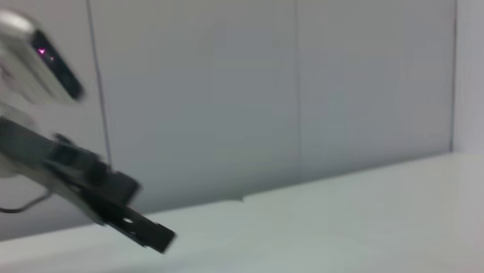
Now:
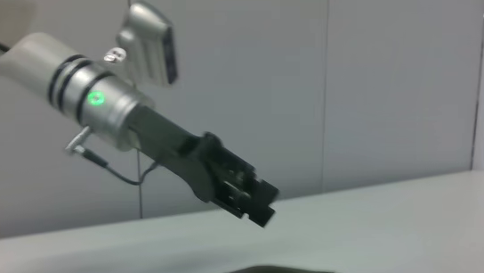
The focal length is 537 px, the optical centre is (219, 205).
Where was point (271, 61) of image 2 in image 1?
[241, 51]
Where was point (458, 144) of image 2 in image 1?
[436, 127]
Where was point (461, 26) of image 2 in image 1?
[433, 6]
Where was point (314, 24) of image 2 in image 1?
[283, 11]
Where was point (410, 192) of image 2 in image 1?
[389, 178]
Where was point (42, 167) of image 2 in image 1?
hidden
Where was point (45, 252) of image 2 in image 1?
[13, 263]
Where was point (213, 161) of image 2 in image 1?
moved
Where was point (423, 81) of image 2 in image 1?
[397, 64]
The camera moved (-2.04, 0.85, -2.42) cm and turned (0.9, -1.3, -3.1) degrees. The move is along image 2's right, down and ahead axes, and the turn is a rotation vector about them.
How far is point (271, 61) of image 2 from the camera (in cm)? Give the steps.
Match in image 1: (241, 51)
Lens distortion: small
Without the rotation = (241, 51) rotated by (-0.9, 1.3, 3.1) degrees = (261, 62)
Shift in x = 261 − 271 = -10 px
Pixels from centre = 261 − 219 = 42 px
Depth = (focal length × move right − pixels from centre × move ahead) ÷ shift = (537 × (-2.04) − 42 × (-2.42)) ÷ (-10) = (-1095.48 − (-101.64)) ÷ (-10) = -993.84 ÷ (-10) = 99.4 cm
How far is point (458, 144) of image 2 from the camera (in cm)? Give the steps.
Match in image 1: (436, 127)
Lens distortion: small
Without the rotation = (436, 127) rotated by (-0.9, 1.3, 3.1) degrees = (454, 147)
Shift in x = 454 − 458 = -4 px, too small to triangulate
Estimated depth ≈ 122.2 cm
